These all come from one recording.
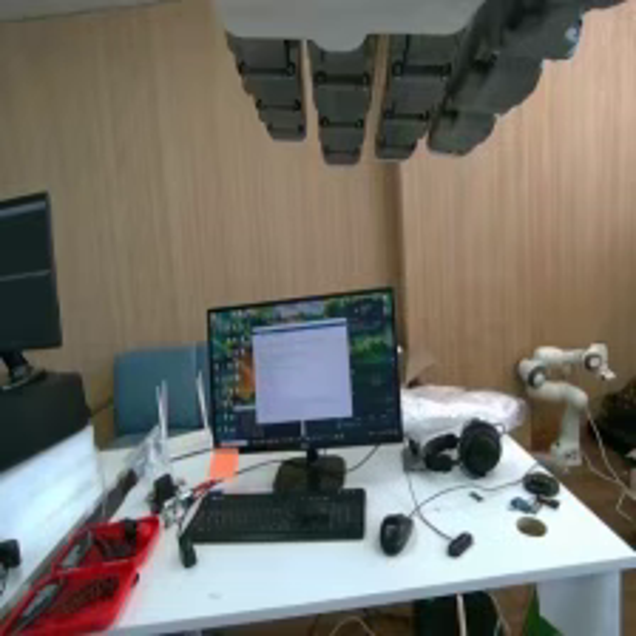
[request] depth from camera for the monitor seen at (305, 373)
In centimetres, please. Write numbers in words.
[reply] one hundred eleven centimetres
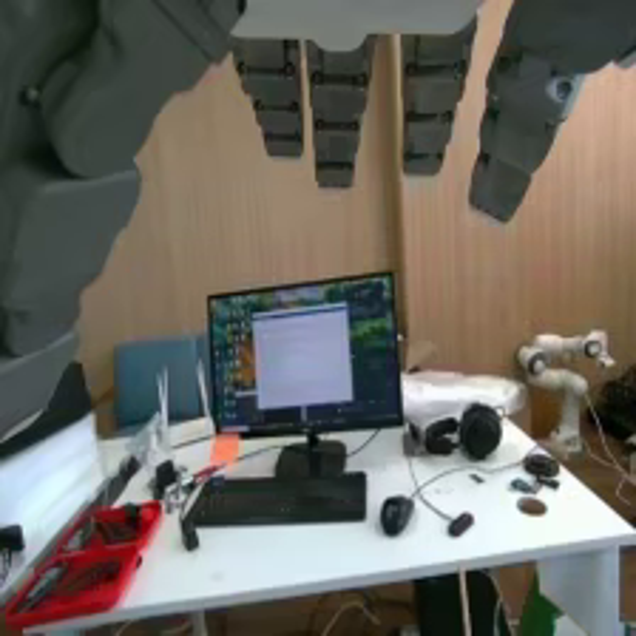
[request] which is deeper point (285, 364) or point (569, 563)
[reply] point (285, 364)
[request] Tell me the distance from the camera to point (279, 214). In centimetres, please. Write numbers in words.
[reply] two hundred eighty-three centimetres
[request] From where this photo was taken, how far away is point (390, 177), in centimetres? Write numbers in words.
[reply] two hundred eighty-two centimetres
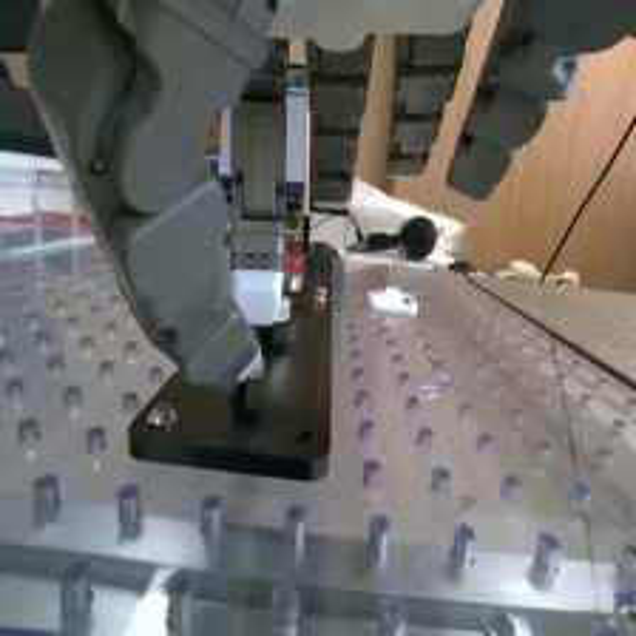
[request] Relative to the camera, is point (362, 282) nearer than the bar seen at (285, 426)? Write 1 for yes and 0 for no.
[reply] 0
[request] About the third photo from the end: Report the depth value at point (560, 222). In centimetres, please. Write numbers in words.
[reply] two hundred seventy-four centimetres
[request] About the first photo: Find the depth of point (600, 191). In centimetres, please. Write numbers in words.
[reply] two hundred seventy-six centimetres
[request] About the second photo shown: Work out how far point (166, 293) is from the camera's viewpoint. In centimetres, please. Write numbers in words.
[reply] two hundred eighty-six centimetres
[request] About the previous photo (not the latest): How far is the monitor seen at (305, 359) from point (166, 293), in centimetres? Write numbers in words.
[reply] two hundred eight centimetres
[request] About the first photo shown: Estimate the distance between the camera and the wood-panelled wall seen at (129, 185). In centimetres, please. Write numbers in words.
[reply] two hundred eighty-two centimetres
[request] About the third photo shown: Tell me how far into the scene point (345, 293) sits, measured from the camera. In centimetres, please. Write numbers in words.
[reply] thirty-seven centimetres
